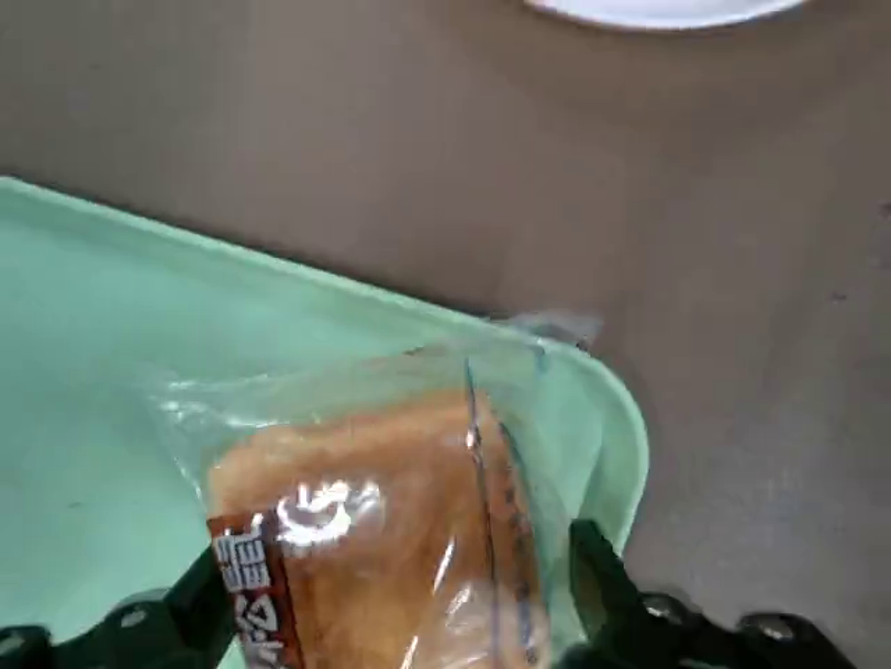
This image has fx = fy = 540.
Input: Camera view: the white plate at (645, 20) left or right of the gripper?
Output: Confirmed: right.
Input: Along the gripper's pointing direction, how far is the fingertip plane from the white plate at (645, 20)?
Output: Estimated 8 mm.
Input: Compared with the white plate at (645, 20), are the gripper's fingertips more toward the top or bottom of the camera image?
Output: The gripper's fingertips are nearer the bottom of the camera image than the white plate at (645, 20).
